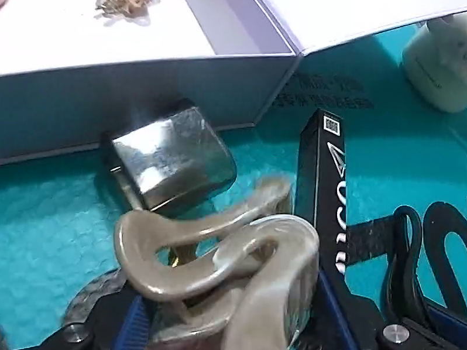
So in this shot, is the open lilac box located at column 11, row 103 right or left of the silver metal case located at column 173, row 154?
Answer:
left
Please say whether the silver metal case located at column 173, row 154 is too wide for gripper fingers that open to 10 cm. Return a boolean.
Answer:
false
